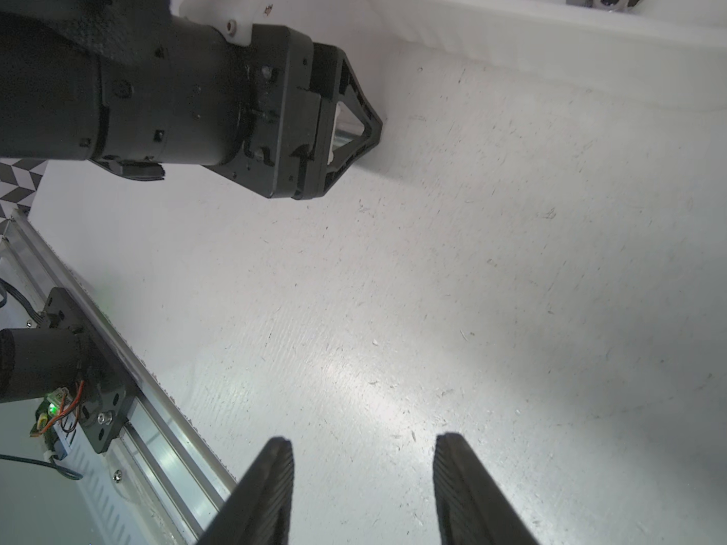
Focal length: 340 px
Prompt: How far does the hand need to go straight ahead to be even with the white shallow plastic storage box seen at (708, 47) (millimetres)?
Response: About 62 millimetres.

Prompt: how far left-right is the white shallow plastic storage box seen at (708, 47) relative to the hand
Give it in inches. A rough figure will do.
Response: It's 4 inches to the right.

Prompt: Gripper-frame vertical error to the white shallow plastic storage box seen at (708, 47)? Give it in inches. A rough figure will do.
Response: Move the gripper 4 inches up.

